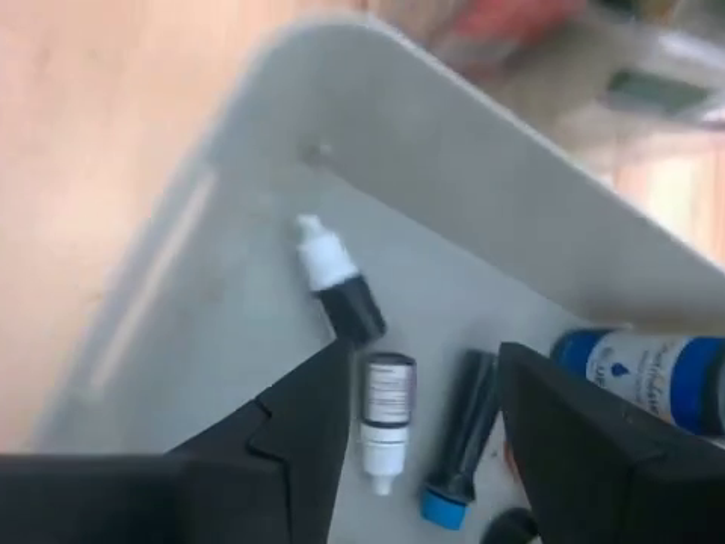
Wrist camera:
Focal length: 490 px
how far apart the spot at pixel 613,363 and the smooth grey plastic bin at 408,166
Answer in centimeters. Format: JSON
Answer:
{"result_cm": 10.2}
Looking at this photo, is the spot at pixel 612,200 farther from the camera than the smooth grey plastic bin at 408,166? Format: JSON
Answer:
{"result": false}
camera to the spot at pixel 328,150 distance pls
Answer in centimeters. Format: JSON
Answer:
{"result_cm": 16.6}
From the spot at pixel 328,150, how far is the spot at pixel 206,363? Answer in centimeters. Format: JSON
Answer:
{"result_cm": 8.3}
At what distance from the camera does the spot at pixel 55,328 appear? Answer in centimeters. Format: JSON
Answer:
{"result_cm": 15.6}
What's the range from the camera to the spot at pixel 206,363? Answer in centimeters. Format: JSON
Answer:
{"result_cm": 16.8}
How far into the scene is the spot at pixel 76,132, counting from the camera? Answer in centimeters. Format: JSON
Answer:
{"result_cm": 16.1}
